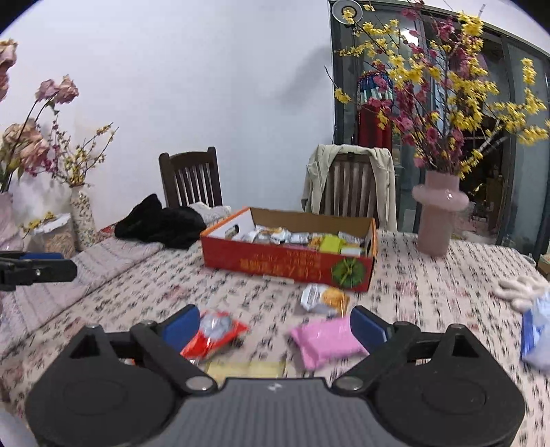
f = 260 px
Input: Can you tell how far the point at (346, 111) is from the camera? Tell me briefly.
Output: Around 1.758 m.
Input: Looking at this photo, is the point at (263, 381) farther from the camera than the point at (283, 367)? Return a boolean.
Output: False
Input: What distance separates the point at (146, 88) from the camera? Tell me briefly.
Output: 0.805 m.
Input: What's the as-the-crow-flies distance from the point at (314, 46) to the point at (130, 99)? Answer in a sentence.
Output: I'd say 1.566 m.
